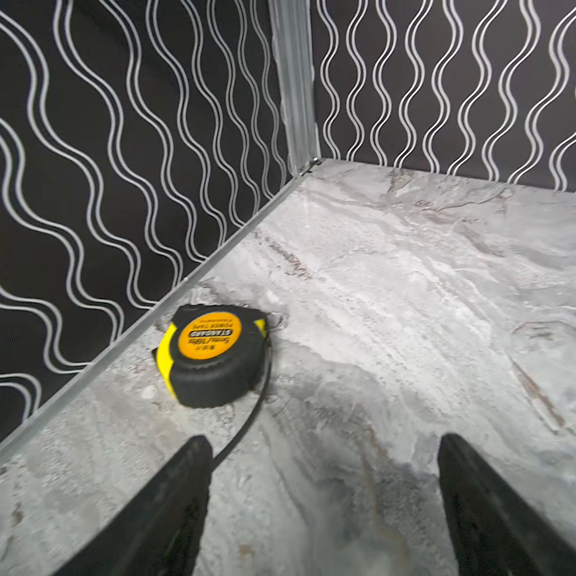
Quick one: lateral offset from the jaws to the tape measure located at (x=216, y=353), in centimeters? Tell me briefly. -> That's 6.9 cm left.
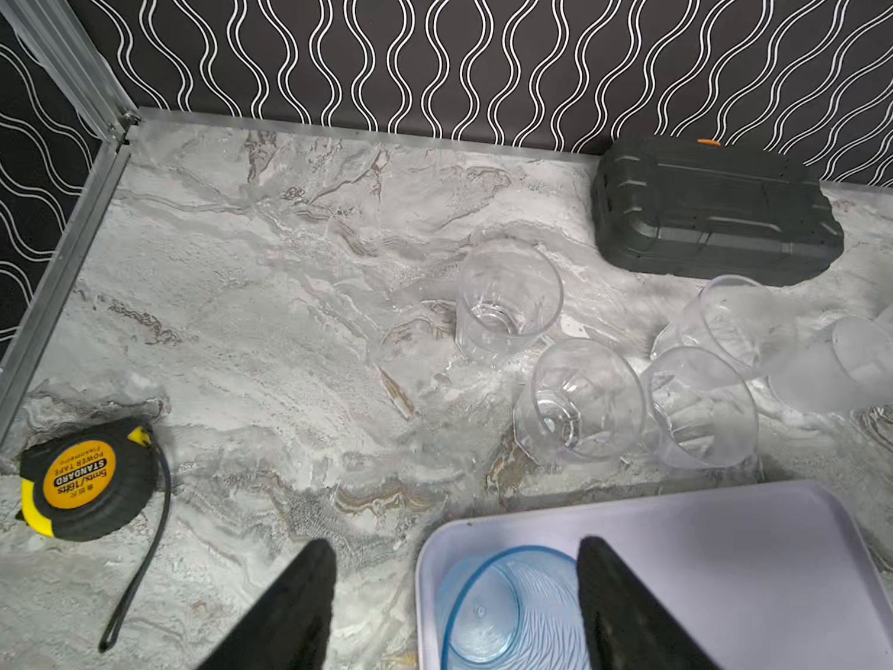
Quick one: lateral offset from the jaws to the tape measure, in centimeters? Tell me briefly. -> That's 24.6 cm left.
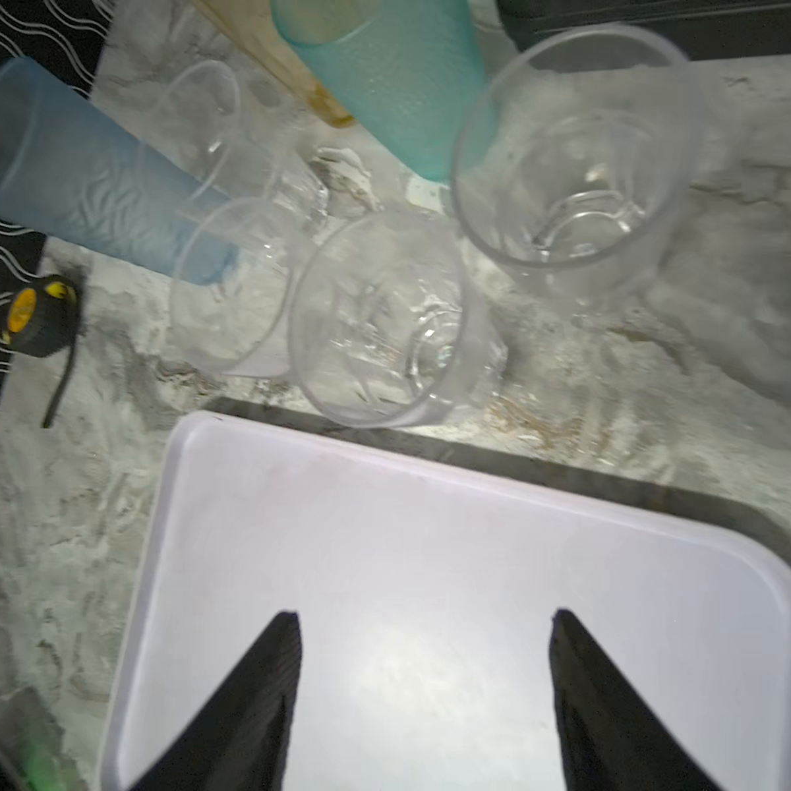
Quick one: lateral offset from the jaws to the teal tumbler located at (x=401, y=74), in centimeters? Tell me briefly. -> That's 1.3 cm left.
